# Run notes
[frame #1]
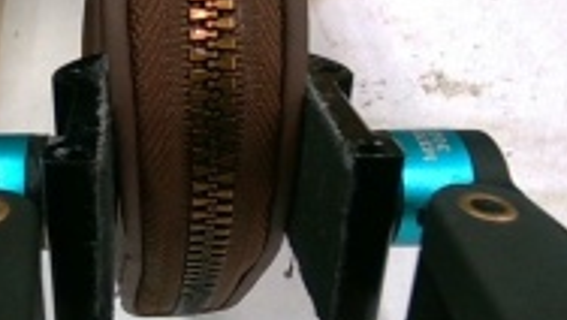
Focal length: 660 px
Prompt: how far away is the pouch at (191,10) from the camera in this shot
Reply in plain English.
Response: 3.6 inches or so.

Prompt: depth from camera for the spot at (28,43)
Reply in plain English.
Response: Estimated at 10.6 inches.

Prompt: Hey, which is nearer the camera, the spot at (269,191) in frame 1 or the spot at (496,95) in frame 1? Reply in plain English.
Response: The spot at (269,191) in frame 1, by the look of it.

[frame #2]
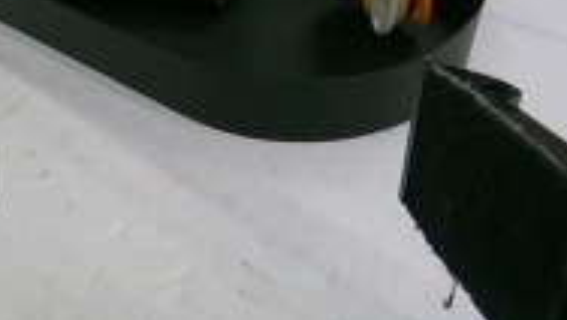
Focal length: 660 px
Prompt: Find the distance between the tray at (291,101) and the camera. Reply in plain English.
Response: Estimated at 9.4 inches.

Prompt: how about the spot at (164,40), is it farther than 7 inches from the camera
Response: Yep.

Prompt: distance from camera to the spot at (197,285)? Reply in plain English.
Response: About 8.1 inches.

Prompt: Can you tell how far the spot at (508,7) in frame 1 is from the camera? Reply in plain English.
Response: Roughly 11.9 inches.

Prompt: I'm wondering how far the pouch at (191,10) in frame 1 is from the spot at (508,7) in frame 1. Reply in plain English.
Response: About 9.5 inches apart.

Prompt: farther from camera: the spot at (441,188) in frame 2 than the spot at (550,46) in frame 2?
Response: Nope.

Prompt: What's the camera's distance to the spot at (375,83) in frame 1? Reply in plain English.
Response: Looks like 10.4 inches.

